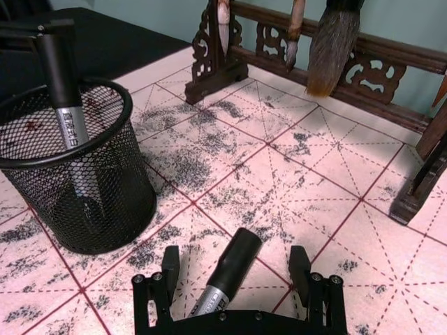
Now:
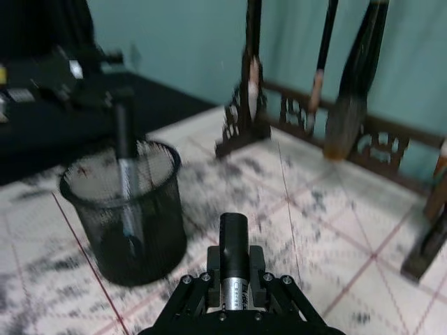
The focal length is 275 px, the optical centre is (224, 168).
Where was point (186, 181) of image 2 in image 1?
[153, 131]
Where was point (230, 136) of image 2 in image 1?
[200, 74]
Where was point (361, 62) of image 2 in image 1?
out of view
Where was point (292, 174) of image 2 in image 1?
[272, 116]
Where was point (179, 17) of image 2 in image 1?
out of view
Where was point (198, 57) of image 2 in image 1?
out of view
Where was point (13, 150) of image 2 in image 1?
out of view
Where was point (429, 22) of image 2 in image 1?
out of view
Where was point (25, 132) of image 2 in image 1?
out of view
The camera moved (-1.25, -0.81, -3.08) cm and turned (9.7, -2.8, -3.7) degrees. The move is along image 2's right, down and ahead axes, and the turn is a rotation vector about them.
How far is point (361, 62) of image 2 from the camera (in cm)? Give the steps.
In image 1: out of view, so can't triangulate
Depth by eye ≈ 20.9 cm
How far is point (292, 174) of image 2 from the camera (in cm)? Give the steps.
In image 1: (272, 116)
Lens distortion: small
Without the rotation = (272, 116) rotated by (-9.7, 2.8, 3.7) degrees = (287, 166)
Parallax in y = 166 - 174 = -8 px, too small to triangulate
Depth by eye ≈ 29.8 cm
